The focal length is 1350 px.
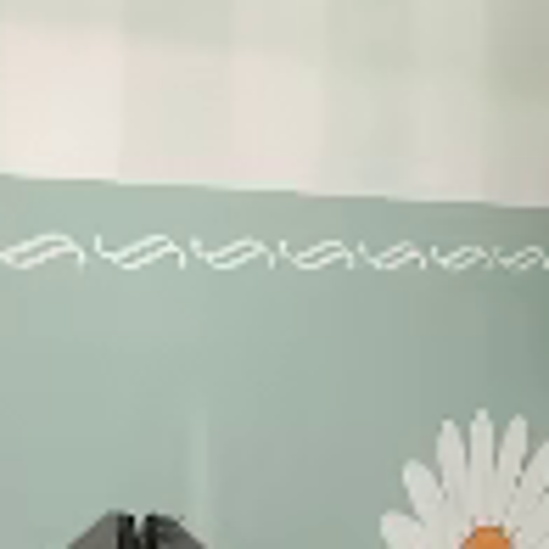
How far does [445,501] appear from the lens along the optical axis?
461mm

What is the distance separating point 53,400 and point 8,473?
0.075ft

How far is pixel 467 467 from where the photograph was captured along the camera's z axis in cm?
47.0

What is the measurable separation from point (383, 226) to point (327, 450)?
0.075 m

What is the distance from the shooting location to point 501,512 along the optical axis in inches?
18.99

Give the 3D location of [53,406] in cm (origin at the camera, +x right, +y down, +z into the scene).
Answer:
(-5.8, 3.5, 35.0)

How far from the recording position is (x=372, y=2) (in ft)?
1.433

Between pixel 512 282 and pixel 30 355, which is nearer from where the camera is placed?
pixel 30 355

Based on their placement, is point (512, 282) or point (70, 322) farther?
point (512, 282)

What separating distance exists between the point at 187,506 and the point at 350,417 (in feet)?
0.233

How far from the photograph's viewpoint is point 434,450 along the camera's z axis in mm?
457

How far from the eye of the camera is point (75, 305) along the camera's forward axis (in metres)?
0.355

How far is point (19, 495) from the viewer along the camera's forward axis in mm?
342

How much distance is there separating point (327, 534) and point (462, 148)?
141 millimetres

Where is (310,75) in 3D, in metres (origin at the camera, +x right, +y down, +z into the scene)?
(0.011, -0.061, 0.418)

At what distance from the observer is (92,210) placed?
0.359 m

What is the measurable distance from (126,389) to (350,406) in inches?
3.55

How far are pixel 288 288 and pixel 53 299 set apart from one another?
86mm

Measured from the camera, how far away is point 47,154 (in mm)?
350

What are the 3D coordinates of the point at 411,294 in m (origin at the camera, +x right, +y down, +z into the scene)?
(0.045, 0.007, 0.449)
